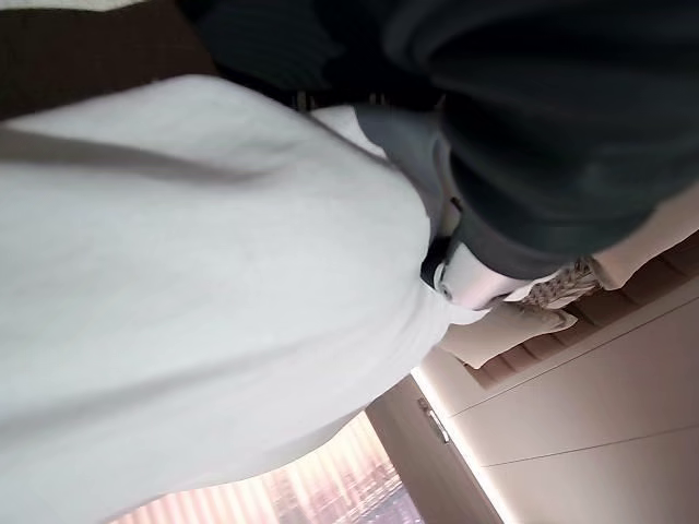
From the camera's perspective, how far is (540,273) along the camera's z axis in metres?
0.150

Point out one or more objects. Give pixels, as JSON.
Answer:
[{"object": "white duvet", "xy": [196, 283]}]

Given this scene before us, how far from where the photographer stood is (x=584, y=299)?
1053mm

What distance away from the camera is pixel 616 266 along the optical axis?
947 mm
